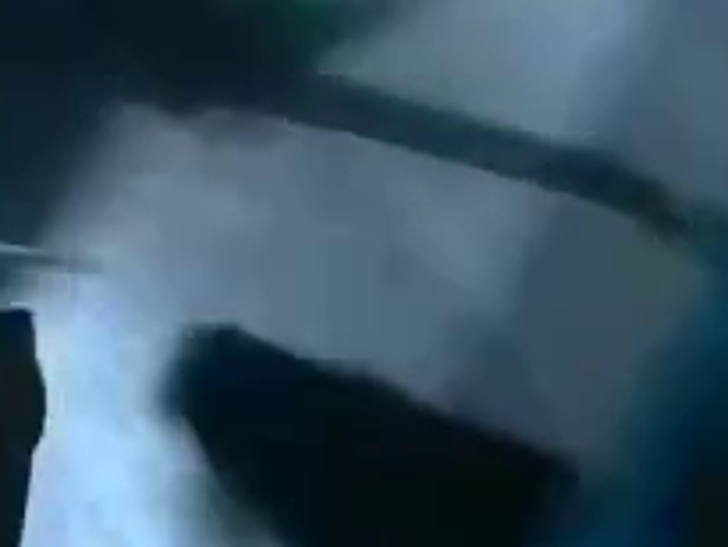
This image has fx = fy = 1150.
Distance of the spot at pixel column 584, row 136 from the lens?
0.099 m

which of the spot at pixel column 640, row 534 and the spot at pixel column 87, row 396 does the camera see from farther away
the spot at pixel column 87, row 396

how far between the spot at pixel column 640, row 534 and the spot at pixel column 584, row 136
0.032 m

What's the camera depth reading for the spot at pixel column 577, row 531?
0.100 m

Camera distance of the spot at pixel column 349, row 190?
0.111 m

